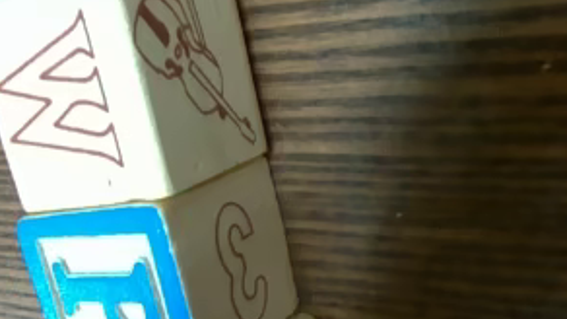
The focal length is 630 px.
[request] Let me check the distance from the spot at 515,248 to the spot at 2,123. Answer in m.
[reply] 0.079 m
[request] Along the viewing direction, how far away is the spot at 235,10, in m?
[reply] 0.104 m
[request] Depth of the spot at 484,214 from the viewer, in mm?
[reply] 95 mm
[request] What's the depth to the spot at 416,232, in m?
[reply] 0.101 m
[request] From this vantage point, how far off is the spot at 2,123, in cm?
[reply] 9.4 cm
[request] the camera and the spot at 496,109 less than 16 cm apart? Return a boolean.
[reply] true
